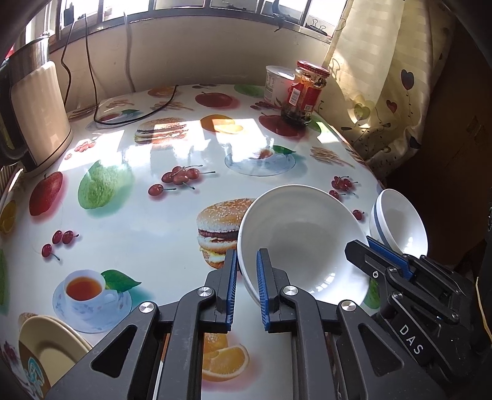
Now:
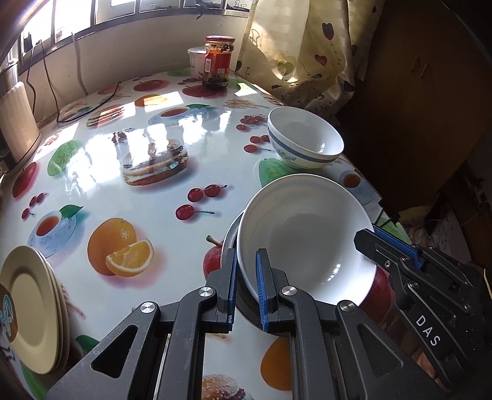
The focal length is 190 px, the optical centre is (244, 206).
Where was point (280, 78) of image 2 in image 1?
[355, 121]
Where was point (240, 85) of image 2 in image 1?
[319, 125]
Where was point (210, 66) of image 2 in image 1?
[297, 98]
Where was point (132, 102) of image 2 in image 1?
[197, 120]
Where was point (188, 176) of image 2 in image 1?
hidden
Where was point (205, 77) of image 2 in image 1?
[287, 109]
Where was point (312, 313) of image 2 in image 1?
on the gripper
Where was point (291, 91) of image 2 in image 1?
[361, 137]
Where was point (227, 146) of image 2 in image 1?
hidden
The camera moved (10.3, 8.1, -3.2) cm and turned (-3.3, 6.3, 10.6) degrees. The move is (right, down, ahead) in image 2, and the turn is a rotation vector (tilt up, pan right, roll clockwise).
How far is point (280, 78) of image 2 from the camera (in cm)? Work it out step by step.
Match in image 1: (355, 121)
Lens distortion: too large to triangulate
Estimated depth ≈ 47.9 cm
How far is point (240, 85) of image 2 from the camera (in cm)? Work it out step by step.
Match in image 1: (319, 125)
Lens distortion: too large to triangulate
Estimated depth ≈ 42.2 cm
